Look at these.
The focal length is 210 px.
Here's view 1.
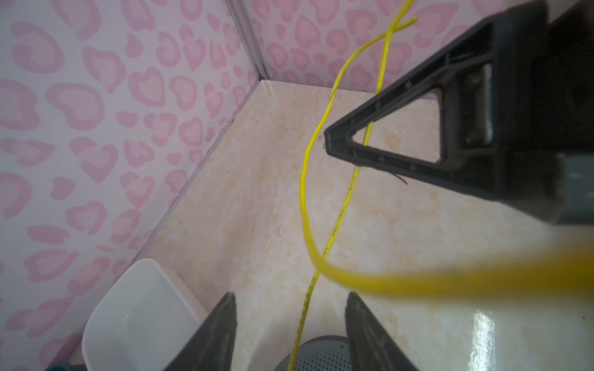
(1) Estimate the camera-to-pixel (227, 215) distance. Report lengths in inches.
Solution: 18.1 in
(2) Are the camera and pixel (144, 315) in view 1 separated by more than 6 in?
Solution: yes
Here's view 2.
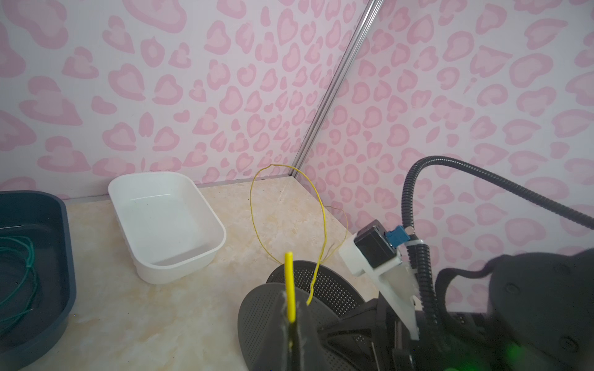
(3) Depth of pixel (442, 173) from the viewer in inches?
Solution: 25.4 in
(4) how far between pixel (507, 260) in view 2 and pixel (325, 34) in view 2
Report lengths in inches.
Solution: 28.3 in
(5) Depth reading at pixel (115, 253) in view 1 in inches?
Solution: 18.0 in
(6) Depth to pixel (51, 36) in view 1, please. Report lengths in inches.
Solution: 12.1 in
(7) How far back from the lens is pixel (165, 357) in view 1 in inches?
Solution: 14.3 in
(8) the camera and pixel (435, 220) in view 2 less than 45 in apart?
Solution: yes
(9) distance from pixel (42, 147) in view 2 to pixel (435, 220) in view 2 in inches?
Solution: 38.2 in
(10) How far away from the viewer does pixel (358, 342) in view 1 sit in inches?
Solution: 3.0 in
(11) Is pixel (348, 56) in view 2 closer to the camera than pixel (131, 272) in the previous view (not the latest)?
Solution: no
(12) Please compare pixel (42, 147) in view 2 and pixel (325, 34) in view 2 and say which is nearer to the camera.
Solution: pixel (42, 147) in view 2
